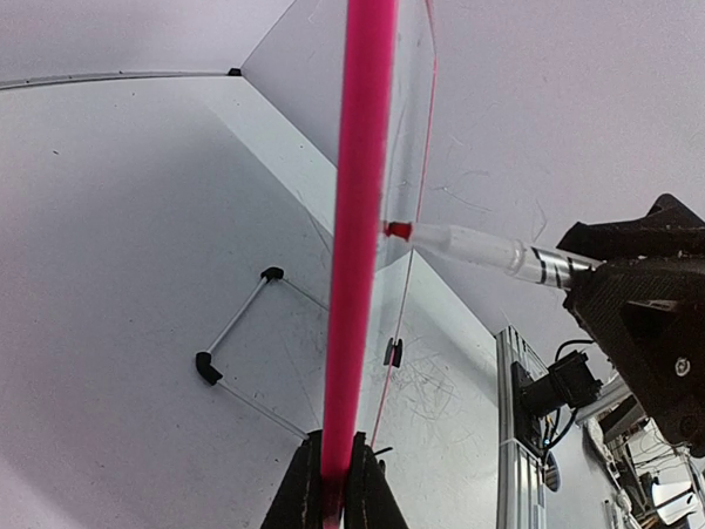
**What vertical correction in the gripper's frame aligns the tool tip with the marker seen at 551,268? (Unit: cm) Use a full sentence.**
For the arm to point straight at the marker seen at 551,268, its up/down shift in the gripper's own frame is 4.6 cm up.

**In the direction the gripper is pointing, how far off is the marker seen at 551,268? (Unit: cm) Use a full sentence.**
Measured along the approach axis, the fingertips are short of the marker seen at 551,268 by 1.7 cm.

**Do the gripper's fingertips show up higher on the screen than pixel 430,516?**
Yes.

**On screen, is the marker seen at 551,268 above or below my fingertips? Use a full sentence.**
The marker seen at 551,268 appears above the fingertips in the picture.

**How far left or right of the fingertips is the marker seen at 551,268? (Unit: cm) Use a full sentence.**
Taken left-right from the claw, the marker seen at 551,268 is located 5.3 cm right.

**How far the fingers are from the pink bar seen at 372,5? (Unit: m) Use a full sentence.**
Distance from the claw tips to the pink bar seen at 372,5 is estimated at 0.097 m.

